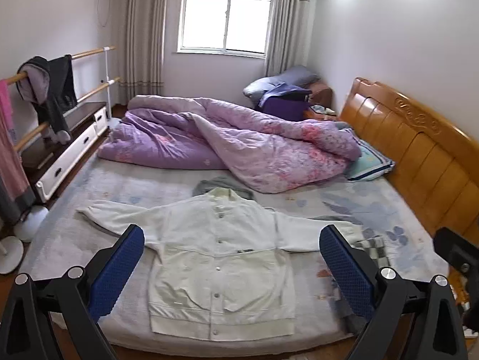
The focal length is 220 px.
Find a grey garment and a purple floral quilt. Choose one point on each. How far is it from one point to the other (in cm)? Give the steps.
Grey garment: at (220, 182), depth ≈ 88.3 cm
Purple floral quilt: at (274, 154), depth ≈ 93.2 cm
Offset across the image ≈ 25.5 cm
Depth offset = 93.2 - 88.3 = 4.9 cm
Total distance = √(offset across the image² + depth offset²) = √(25.5² + 4.9²) = 26.0 cm
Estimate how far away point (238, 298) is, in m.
0.478
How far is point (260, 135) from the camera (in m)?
1.039
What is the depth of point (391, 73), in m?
1.042
